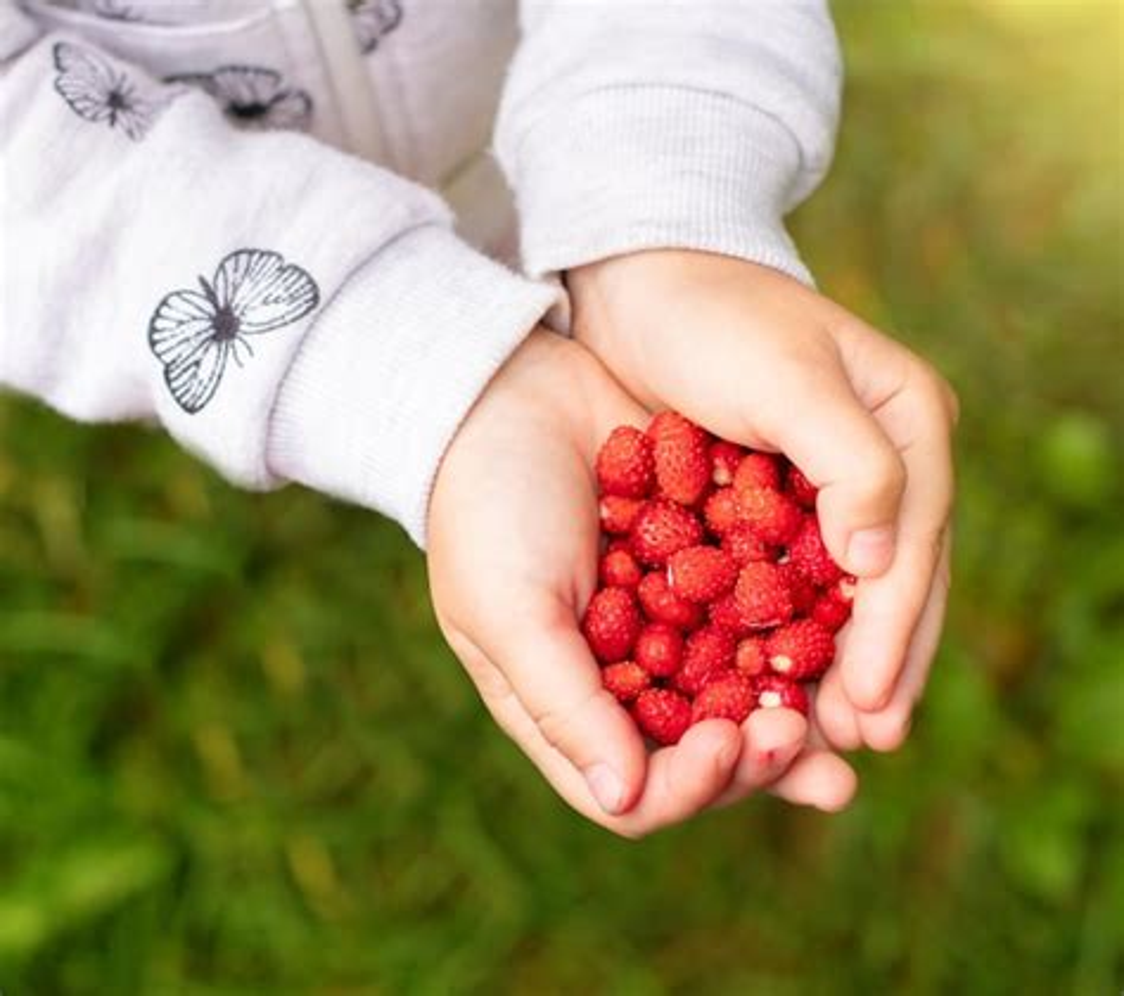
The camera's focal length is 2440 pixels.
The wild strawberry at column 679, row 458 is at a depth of 18 inches.
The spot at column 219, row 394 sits 17 inches from the camera.
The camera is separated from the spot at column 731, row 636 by 18 inches.
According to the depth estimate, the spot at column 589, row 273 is 18 inches from the camera.
